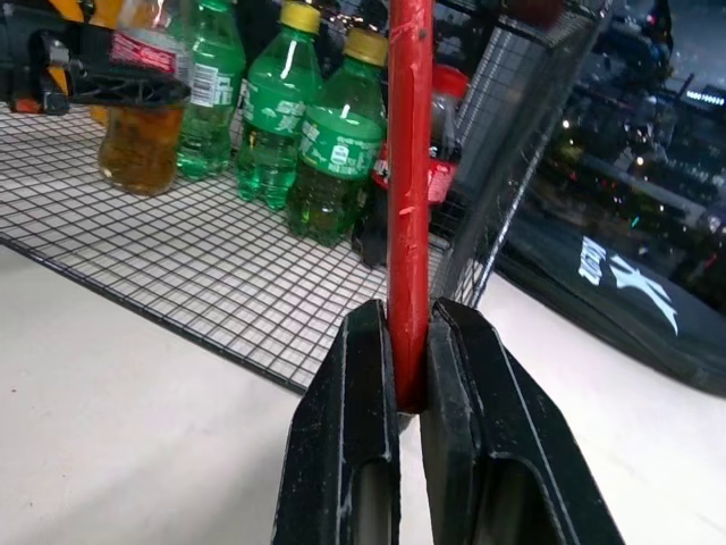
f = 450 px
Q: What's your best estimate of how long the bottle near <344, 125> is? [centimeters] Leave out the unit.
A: 15.5
